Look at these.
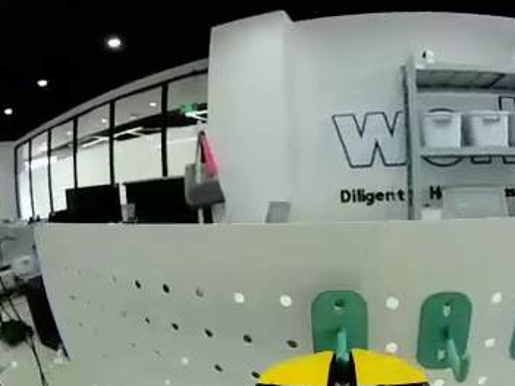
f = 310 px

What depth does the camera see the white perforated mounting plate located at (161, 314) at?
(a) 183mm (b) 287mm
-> a
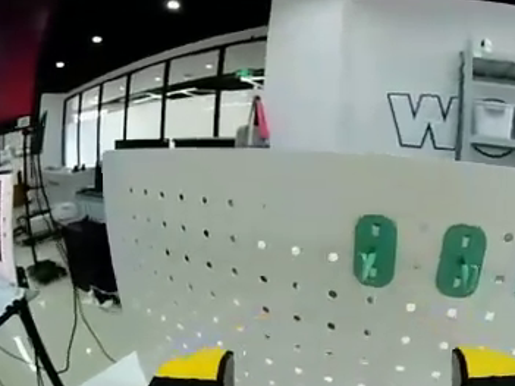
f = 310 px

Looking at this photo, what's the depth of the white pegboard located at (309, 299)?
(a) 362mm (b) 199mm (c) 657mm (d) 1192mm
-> b
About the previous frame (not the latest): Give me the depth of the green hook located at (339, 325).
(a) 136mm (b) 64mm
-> a
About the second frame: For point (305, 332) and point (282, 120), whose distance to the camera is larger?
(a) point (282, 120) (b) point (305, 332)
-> a
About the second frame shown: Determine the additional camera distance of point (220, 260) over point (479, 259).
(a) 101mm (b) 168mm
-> a
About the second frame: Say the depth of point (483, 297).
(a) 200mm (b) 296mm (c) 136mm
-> c
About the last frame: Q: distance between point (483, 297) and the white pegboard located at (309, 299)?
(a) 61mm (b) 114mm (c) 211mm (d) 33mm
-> b
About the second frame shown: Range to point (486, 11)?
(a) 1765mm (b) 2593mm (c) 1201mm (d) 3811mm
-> a
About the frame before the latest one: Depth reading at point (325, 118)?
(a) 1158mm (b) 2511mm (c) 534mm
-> b
